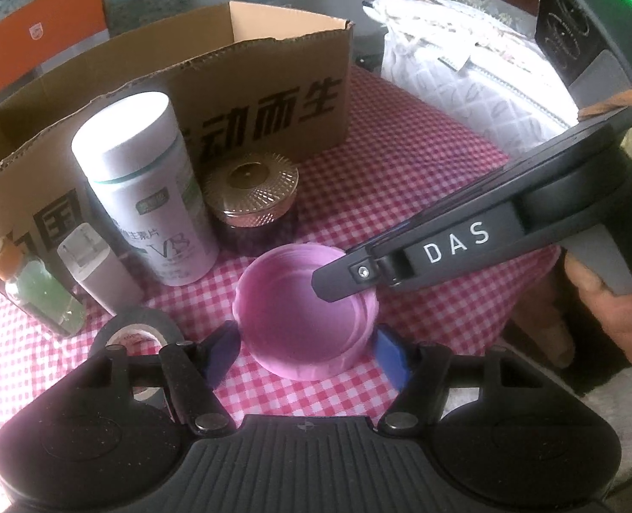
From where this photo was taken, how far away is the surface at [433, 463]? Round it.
5 centimetres

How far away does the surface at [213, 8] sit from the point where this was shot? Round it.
26 centimetres

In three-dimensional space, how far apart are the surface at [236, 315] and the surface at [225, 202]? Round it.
6 centimetres

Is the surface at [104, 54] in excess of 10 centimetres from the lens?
yep

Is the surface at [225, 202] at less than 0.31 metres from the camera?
yep

